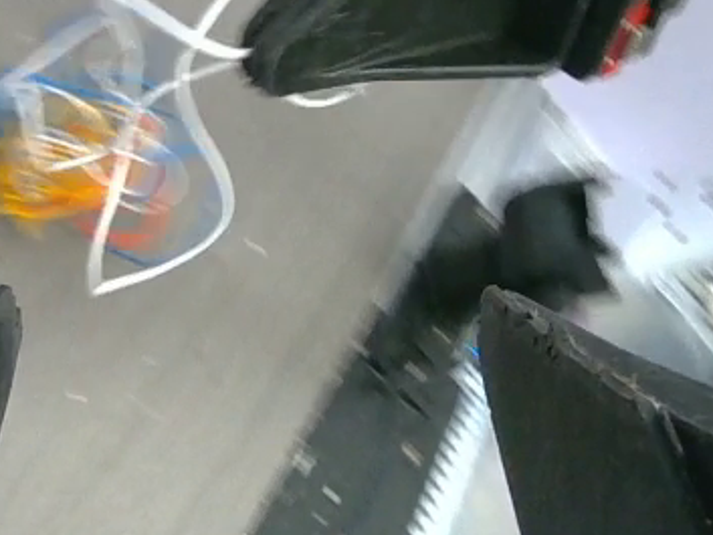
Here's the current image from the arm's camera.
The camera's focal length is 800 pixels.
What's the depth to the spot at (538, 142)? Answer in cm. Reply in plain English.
Relative to the camera, the spot at (538, 142) sits at a depth of 79.6 cm.
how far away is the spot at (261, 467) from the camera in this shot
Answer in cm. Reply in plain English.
The spot at (261, 467) sits 47.5 cm from the camera.
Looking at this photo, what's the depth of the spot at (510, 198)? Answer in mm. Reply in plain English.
The camera sees the spot at (510, 198) at a depth of 549 mm.
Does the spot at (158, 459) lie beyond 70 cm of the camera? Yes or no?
no
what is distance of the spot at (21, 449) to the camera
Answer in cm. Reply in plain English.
From the viewpoint of this photo, the spot at (21, 449) is 37.9 cm away.
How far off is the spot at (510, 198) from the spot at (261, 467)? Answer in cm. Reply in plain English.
From the spot at (261, 467) to the spot at (510, 198) it is 24.1 cm.
